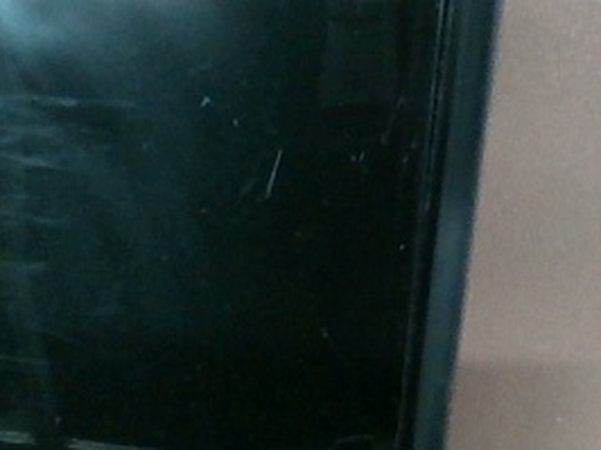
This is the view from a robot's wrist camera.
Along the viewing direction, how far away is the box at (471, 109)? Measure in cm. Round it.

Approximately 9 cm.

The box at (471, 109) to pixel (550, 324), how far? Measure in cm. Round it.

Approximately 12 cm.

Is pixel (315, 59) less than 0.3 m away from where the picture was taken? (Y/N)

Y.

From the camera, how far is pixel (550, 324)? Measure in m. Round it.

Approximately 0.20 m.

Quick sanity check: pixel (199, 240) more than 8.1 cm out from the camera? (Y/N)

Y.

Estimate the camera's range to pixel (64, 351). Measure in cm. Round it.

Approximately 22 cm.

